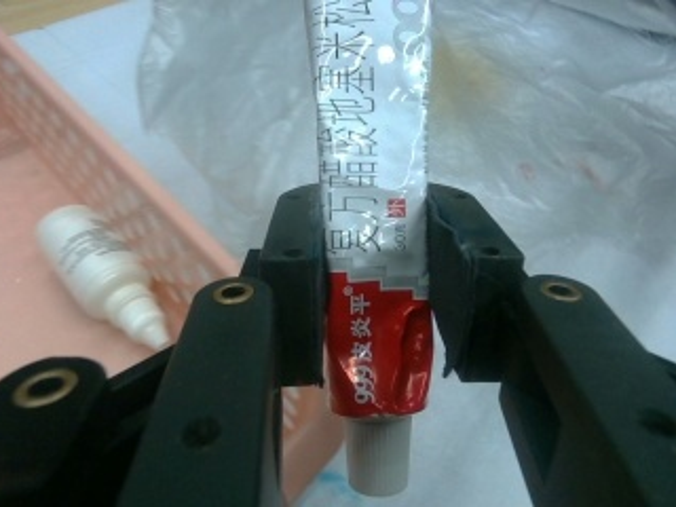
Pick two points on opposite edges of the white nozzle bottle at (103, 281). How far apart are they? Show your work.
Physical size ≈ 3.1 cm
Endpoints: (79, 302), (134, 256)
Size in pixels = √((134 - 79)² + (302 - 256)²) = 72 px
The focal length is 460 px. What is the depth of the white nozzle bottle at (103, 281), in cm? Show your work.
Depth = focal length × physical size / size in pixels = 460 × 3.1 / 72 = 19.8 cm
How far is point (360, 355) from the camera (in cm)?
9.6
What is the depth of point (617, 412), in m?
0.053
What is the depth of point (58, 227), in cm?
20.5
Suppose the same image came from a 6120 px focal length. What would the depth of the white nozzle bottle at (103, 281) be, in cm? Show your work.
Depth = focal length × physical size / size in pixels = 6120 × 3.1 / 72 = 263.5 cm
